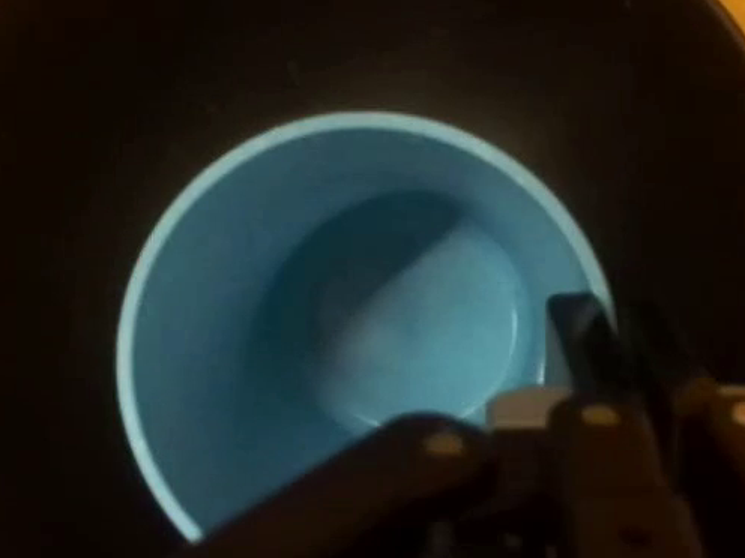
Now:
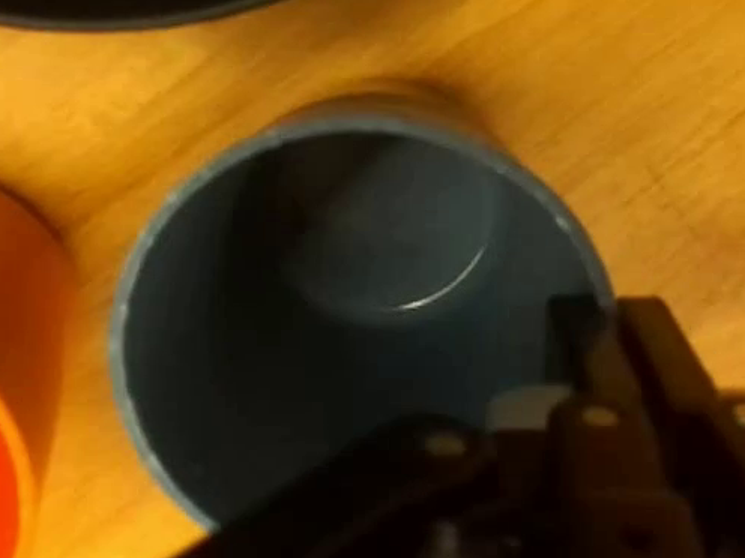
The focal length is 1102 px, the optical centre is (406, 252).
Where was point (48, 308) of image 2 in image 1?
out of view
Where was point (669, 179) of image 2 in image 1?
out of view
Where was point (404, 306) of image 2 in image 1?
out of view
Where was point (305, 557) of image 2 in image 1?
on the gripper
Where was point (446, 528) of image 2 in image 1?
on the gripper
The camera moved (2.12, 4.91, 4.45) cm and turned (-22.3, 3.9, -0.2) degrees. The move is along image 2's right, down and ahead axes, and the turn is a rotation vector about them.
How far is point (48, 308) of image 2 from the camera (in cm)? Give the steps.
In image 1: out of view, so can't triangulate
Depth ~ 21.7 cm
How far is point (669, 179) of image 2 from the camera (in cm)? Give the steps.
In image 1: out of view, so can't triangulate
Depth ~ 24.6 cm
